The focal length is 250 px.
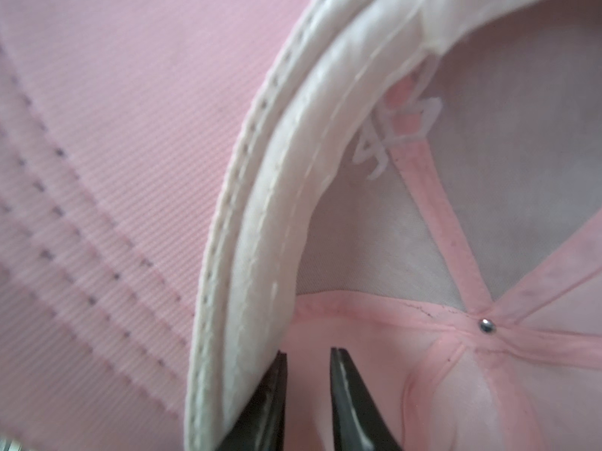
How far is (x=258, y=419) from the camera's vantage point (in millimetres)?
65

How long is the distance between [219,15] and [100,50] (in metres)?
0.026

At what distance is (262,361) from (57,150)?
2.54 inches

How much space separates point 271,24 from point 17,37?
0.163 feet

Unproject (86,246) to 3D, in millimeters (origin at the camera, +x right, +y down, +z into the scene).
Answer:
(-44, 4, 53)

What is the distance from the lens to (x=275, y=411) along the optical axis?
6.9 centimetres

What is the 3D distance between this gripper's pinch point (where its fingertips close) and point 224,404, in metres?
0.038

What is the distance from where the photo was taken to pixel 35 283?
51mm

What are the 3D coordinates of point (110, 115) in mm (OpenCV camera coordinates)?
(-40, -22, 54)

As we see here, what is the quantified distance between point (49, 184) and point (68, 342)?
1.26 inches

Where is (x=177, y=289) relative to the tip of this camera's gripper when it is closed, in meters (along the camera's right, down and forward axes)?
(-0.032, -0.035, -0.034)

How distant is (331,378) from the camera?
8.7 centimetres

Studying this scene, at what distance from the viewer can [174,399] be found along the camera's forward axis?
0.070m

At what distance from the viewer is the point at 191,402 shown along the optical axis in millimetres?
63

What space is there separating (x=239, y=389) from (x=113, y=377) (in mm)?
29

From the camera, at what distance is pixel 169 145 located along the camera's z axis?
5.5 cm

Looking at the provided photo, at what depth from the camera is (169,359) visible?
0.065 m

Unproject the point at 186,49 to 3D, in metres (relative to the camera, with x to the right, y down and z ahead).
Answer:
(-0.025, -0.036, 0.055)

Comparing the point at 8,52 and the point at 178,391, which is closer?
the point at 8,52

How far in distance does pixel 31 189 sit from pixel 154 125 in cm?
2.6

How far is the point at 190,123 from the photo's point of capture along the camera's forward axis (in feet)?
0.182
